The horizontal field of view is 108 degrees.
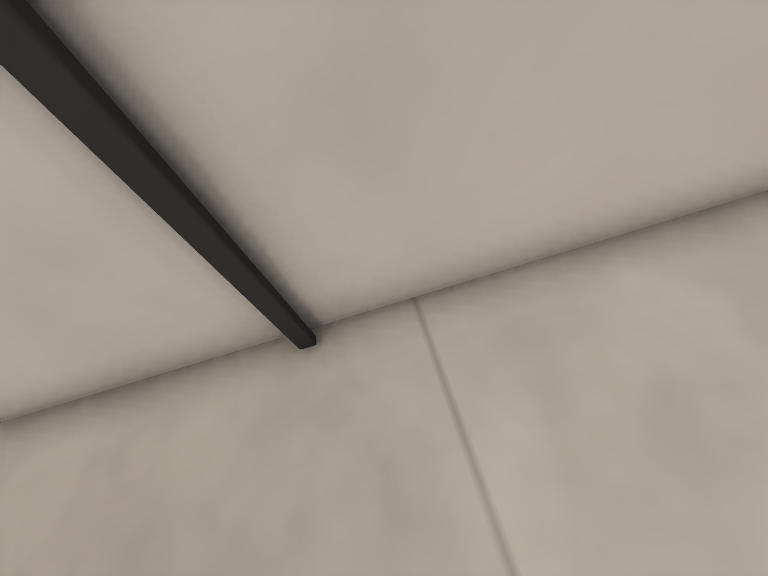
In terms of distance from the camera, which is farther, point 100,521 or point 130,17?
point 100,521

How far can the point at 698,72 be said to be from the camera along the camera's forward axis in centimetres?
14.6

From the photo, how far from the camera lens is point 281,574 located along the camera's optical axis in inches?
6.08

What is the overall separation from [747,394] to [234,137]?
0.306 metres

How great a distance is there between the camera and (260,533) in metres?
0.168

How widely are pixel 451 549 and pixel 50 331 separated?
0.285m

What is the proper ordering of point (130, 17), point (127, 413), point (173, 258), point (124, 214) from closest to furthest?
point (130, 17)
point (124, 214)
point (173, 258)
point (127, 413)

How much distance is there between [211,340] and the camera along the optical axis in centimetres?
23.1

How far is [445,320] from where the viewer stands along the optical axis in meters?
0.227

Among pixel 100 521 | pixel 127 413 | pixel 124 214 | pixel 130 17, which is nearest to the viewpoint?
pixel 130 17

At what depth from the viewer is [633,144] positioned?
172mm

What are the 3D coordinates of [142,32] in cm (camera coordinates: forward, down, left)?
(9.5, -8.7, 8.2)

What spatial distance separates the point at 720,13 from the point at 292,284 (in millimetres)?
264

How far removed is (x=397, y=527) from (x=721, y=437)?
18.4 cm

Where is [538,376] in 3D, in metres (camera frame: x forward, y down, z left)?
(0.188, 0.060, -0.105)

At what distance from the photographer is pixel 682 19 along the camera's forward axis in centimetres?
12.6

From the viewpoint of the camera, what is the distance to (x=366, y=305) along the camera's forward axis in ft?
0.787

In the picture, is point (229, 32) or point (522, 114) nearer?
point (229, 32)

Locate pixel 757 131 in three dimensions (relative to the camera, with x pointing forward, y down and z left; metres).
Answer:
(0.185, -0.104, -0.249)

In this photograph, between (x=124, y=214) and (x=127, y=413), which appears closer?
(x=124, y=214)

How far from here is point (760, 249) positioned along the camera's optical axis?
0.685 feet

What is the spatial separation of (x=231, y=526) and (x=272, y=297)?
0.144 metres

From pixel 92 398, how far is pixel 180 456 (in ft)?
0.420
